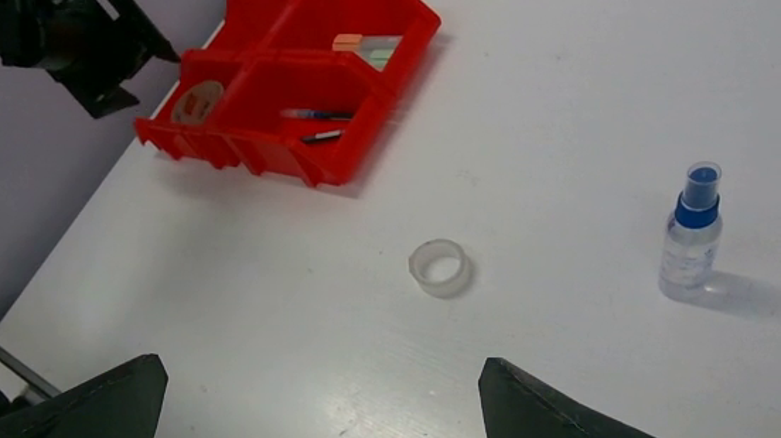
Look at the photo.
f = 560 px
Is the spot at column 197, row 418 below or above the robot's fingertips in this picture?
below

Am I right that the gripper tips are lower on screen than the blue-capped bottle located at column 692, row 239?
yes

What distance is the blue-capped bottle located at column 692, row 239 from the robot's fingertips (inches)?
12.2

